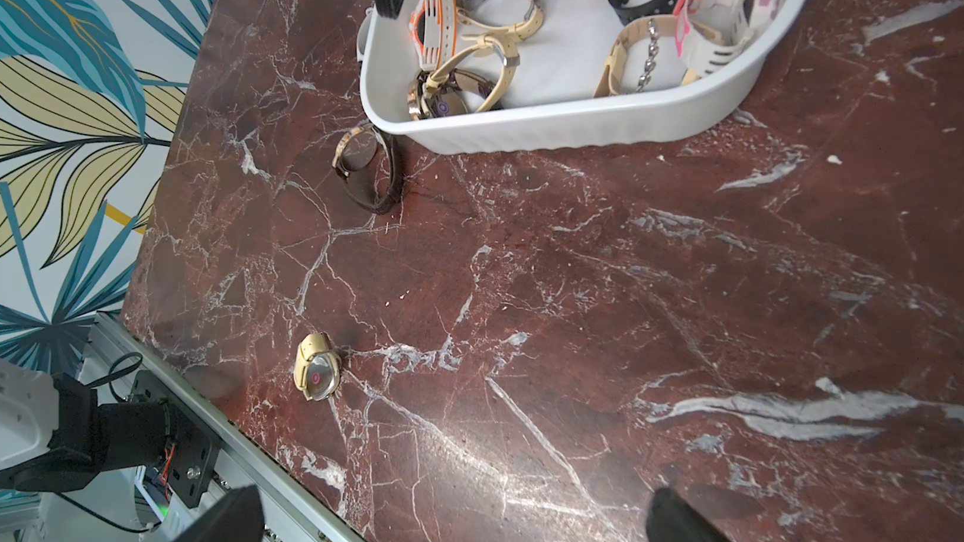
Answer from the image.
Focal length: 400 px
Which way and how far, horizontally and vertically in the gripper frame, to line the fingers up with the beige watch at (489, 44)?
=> 2.5 cm right, 10.0 cm up
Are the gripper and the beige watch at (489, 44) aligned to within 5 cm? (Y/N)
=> N
